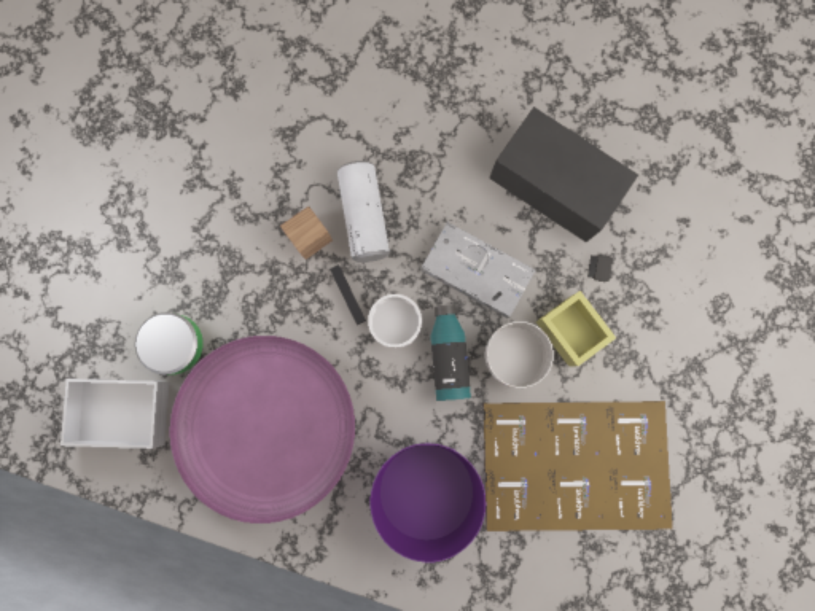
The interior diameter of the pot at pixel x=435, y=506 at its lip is 14.3 cm.
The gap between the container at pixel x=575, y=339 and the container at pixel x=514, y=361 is 1.1 cm.
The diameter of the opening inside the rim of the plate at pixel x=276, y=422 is 24.8 cm.
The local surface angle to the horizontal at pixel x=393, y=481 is 1 deg.
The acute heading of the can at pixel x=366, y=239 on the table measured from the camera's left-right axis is 80 deg.
